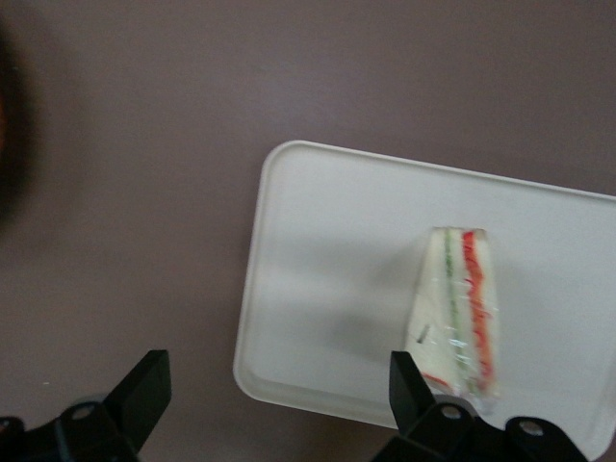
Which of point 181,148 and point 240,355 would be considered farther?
point 240,355

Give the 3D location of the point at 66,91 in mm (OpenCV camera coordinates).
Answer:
(-236, -140, 360)

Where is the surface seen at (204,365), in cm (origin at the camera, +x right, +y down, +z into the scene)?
(-11.4, 13.9, 40.0)

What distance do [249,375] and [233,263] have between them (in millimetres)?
122

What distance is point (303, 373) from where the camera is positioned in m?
0.389

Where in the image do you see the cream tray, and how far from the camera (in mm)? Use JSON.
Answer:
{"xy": [327, 250], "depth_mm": 364}

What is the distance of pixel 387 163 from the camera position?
0.346 m

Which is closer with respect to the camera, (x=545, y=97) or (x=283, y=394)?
(x=545, y=97)

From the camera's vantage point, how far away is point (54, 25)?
0.350 metres

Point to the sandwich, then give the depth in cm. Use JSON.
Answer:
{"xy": [462, 308], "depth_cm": 32.5}

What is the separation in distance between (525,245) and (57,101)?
1.541ft

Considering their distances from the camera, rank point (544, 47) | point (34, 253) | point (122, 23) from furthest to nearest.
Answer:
point (34, 253), point (122, 23), point (544, 47)

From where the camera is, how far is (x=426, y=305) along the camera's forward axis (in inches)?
13.89

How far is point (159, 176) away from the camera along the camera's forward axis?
1.207 ft

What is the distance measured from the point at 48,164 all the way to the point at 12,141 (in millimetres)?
41

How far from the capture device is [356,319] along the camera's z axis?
0.374 m

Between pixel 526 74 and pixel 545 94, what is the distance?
24 mm

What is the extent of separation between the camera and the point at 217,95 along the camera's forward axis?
1.146ft

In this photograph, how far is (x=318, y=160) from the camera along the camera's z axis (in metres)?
0.350
